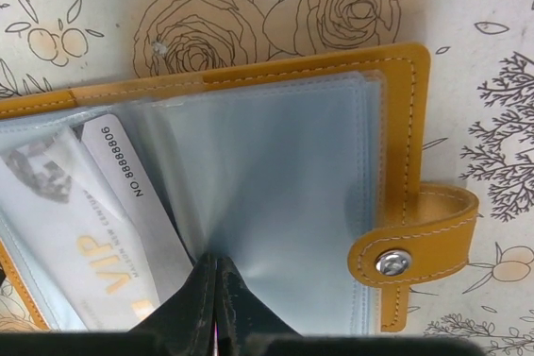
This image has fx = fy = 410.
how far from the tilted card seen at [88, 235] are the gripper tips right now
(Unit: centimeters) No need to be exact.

5 centimeters

